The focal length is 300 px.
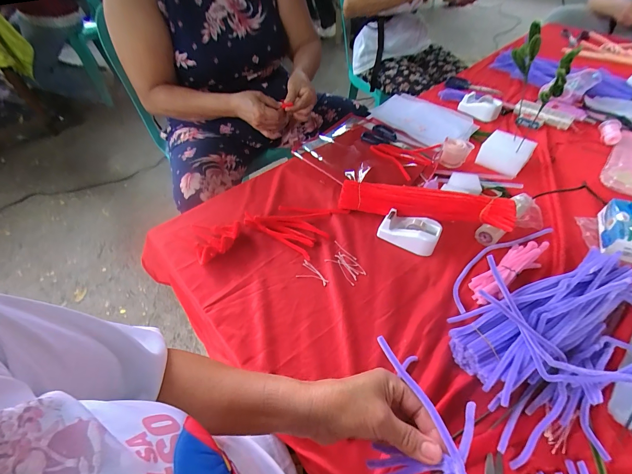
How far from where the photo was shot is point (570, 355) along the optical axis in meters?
0.407

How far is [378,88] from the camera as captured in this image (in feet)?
4.132

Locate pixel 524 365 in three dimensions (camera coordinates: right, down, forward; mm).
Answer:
(260, 160, 377)

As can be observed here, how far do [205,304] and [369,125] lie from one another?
662mm

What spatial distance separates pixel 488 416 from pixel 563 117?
0.827 meters

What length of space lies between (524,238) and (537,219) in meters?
0.059

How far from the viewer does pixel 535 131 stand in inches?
31.26

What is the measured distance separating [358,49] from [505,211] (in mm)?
1000

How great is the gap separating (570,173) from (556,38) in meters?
1.064

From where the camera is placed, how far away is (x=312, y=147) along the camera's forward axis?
2.493 feet

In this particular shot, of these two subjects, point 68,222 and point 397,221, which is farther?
point 68,222

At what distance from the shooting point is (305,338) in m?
0.452

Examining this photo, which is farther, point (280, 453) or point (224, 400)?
point (280, 453)

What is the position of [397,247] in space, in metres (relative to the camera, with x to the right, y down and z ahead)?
(0.147, 0.019, 0.545)

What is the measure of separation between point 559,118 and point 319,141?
64.3 cm

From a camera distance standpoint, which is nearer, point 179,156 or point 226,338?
point 226,338

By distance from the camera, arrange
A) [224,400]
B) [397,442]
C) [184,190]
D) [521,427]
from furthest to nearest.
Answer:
[184,190]
[521,427]
[224,400]
[397,442]

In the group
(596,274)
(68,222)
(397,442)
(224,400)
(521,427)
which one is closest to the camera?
(397,442)

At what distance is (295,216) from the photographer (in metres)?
0.610

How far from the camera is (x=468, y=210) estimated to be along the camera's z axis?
513 millimetres

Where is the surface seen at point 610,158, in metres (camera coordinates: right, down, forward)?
(0.690, -0.184, 0.707)

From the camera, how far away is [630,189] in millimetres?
641

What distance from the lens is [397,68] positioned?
3.693ft
